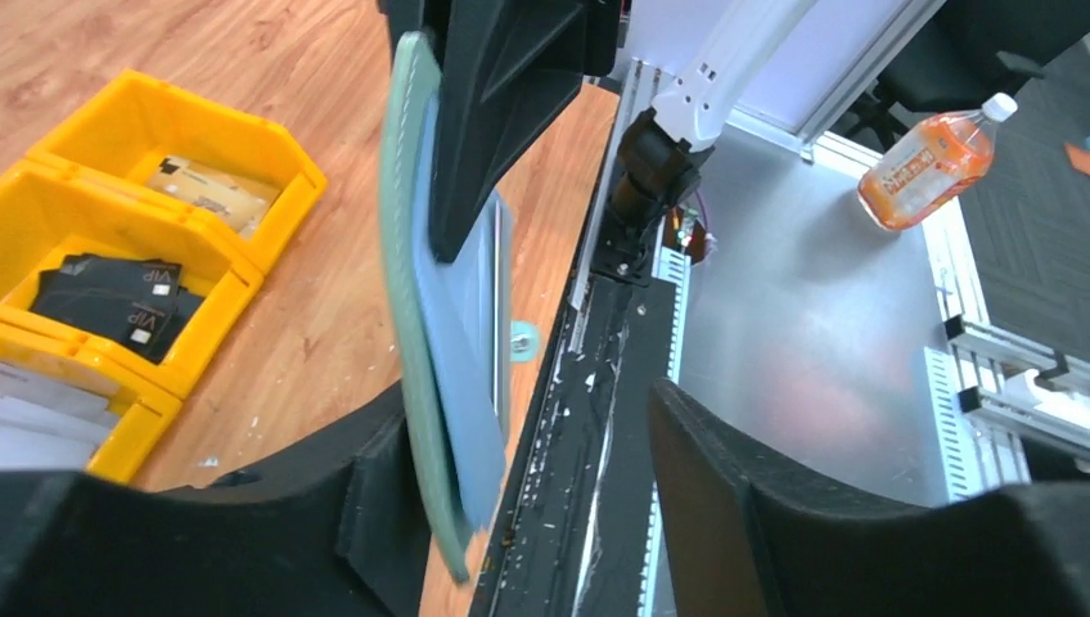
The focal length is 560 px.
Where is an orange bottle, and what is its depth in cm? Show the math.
Position in the image: (940, 157)
Edge pixels: (918, 125), (965, 189)
Span in pixels = sqrt((965 - 918)^2 + (189 - 125)^2) = 79 px
Physical span ≈ 10.4 cm
Depth = focal length * physical span / span in pixels = 560 * 10.4 / 79 = 73.7 cm
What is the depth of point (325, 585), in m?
0.07
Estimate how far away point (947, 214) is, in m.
0.88
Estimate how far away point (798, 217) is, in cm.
77.0
